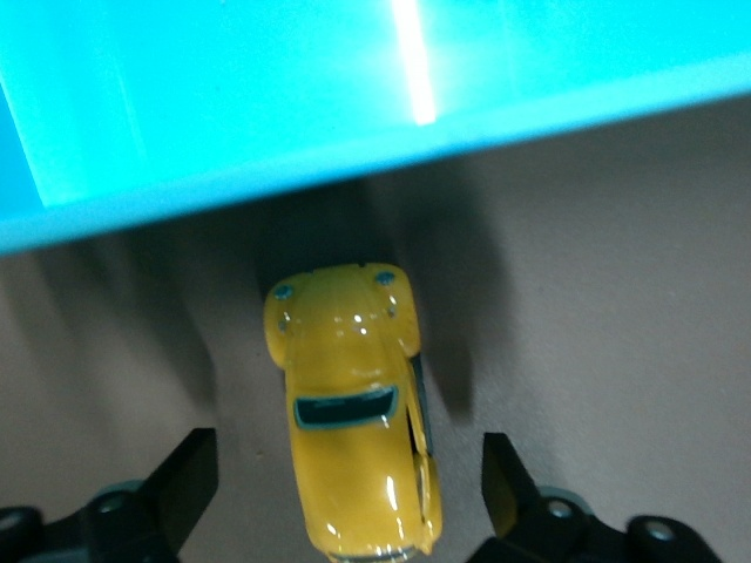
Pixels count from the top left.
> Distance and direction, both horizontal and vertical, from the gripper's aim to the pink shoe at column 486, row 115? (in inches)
no pink shoe visible
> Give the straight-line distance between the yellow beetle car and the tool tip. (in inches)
about 1.8 in
